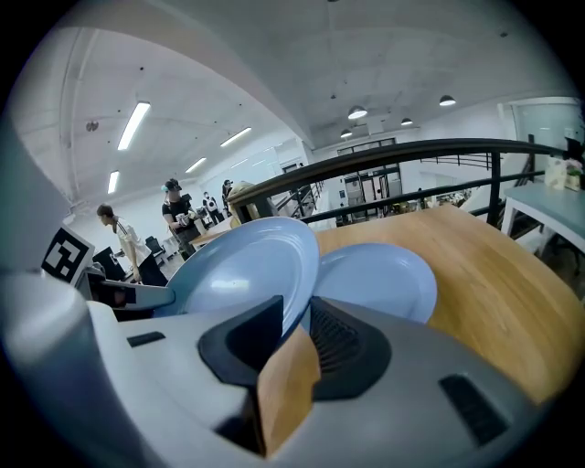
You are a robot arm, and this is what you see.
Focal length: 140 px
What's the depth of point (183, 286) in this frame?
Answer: Close to 17.3 cm.
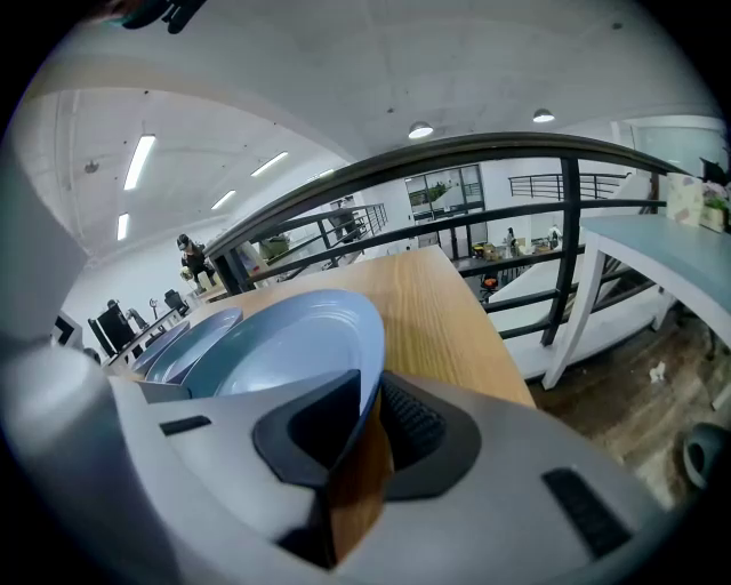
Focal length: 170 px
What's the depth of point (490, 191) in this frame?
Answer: Close to 490.7 cm.
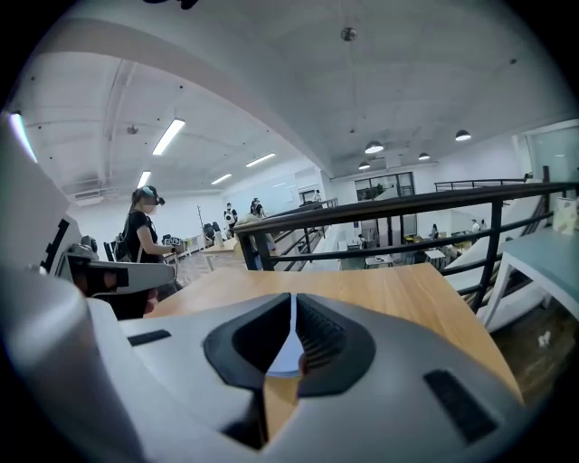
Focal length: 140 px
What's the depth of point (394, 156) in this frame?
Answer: Close to 448.3 cm.
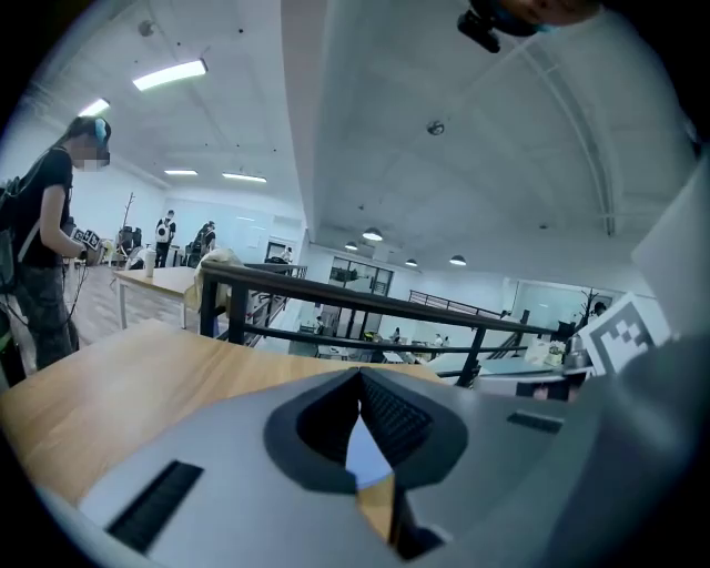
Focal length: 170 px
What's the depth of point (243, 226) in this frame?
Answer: Close to 411.6 cm.
